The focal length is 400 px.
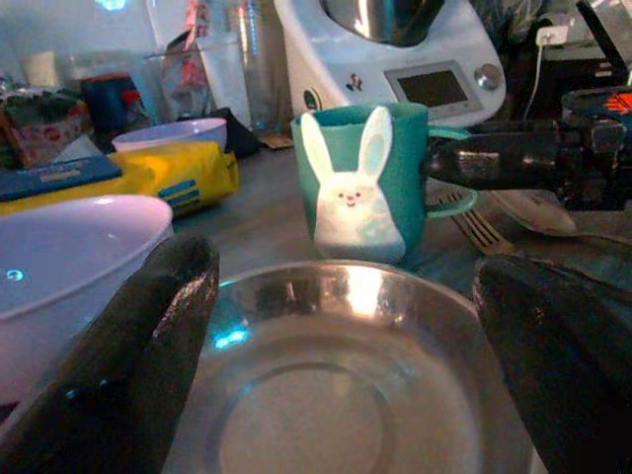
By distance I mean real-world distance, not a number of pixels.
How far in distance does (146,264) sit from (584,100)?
0.704 feet

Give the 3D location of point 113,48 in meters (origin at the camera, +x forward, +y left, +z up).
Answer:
(0.573, 0.298, 0.275)

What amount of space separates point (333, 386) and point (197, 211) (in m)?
0.274

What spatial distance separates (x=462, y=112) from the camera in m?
0.526

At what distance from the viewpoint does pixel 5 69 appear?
0.525 metres

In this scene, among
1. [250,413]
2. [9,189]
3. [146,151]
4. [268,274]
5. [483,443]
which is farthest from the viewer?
[146,151]

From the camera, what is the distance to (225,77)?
0.599 m

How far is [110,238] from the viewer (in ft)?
0.790

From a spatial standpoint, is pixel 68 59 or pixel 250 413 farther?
pixel 68 59

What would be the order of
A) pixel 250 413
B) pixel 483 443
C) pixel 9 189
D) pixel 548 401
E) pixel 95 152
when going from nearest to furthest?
pixel 548 401 → pixel 483 443 → pixel 250 413 → pixel 9 189 → pixel 95 152

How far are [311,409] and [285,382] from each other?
19 millimetres

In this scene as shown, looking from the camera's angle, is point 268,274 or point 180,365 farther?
point 268,274

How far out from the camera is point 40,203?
30.0 centimetres

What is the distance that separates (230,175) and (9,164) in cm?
28.2

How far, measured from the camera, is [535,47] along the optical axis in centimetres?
72.1

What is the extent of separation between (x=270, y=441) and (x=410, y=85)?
0.480m

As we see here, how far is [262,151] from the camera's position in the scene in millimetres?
613

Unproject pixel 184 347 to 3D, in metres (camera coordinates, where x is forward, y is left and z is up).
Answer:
(0.079, 0.027, -0.021)

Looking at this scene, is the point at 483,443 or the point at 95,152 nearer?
the point at 483,443

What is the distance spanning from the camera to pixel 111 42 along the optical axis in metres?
0.572

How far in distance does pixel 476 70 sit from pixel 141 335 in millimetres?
608

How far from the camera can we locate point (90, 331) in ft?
0.203

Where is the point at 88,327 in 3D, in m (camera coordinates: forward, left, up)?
(0.063, 0.037, -0.014)
